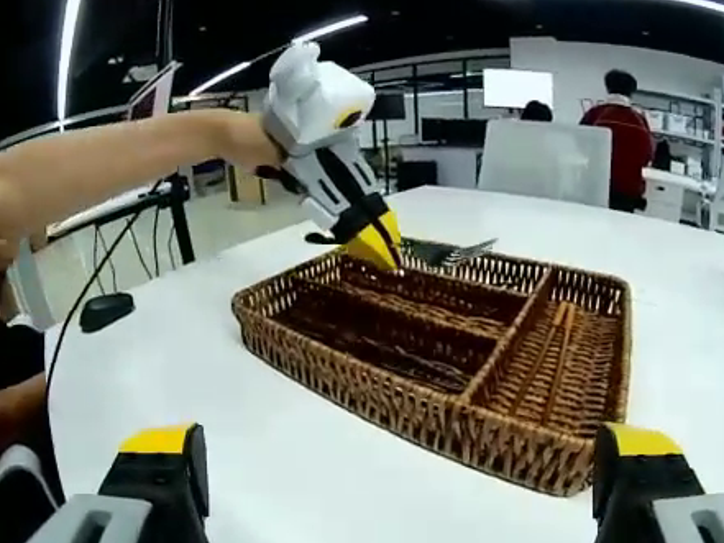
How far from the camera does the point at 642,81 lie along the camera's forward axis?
2516mm

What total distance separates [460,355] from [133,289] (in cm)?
55.3

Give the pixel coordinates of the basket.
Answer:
(391, 409)

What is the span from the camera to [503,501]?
0.526 ft

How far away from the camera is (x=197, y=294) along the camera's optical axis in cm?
48.2

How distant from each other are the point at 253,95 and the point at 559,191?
5.77 metres

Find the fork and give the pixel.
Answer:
(450, 251)

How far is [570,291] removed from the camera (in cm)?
34.0

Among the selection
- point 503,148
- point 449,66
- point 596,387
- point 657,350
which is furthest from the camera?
point 449,66

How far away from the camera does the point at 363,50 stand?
4537mm

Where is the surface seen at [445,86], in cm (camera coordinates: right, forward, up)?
(114.8, 439.0, 268.2)

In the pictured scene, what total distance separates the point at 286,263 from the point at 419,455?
0.42 meters

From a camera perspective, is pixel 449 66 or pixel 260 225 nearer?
pixel 260 225

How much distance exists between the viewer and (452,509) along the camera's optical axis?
162 mm

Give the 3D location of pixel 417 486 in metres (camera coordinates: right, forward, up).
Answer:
(0.032, 0.182, -0.132)

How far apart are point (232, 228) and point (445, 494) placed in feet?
12.30

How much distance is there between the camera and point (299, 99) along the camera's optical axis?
234 millimetres

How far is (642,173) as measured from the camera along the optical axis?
1451mm

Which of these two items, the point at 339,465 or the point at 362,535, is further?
the point at 339,465
